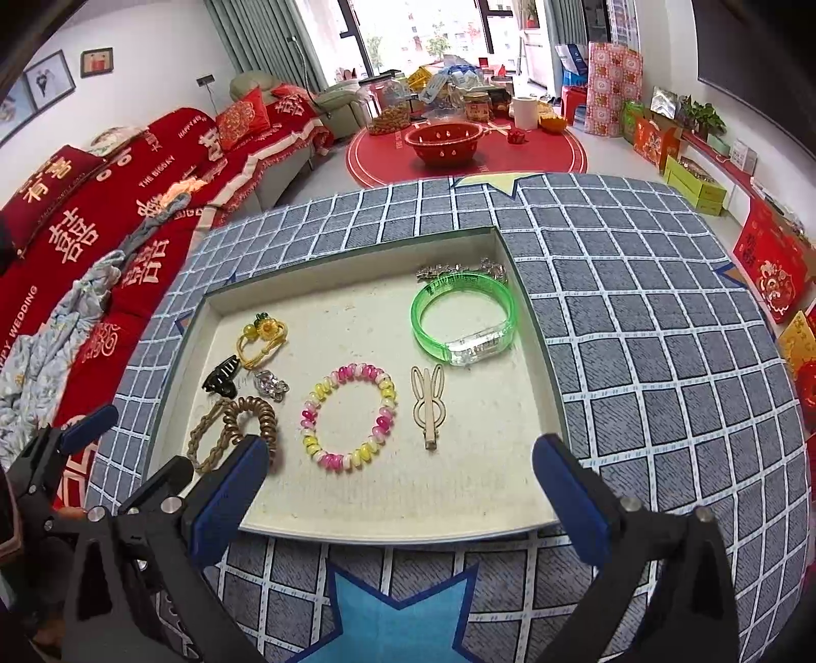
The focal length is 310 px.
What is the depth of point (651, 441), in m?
0.140
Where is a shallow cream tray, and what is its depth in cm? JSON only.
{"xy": [530, 328], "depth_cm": 18.0}
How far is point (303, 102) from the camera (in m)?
1.532
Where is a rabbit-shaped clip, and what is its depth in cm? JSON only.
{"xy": [429, 403], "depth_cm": 18.9}
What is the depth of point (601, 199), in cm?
27.1
